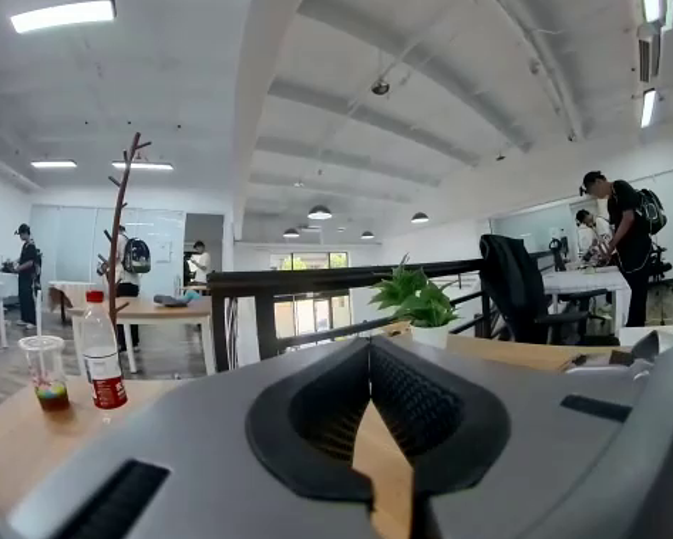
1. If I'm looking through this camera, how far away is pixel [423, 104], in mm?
Roughly 2768 millimeters from the viewpoint.
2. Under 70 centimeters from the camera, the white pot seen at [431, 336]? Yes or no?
Yes.
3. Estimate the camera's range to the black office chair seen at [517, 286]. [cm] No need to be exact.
Estimated at 96 centimeters.
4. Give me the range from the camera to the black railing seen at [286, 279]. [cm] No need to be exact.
Approximately 73 centimeters.
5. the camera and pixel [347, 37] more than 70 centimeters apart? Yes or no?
Yes.
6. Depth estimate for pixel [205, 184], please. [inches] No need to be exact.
It's about 170 inches away.
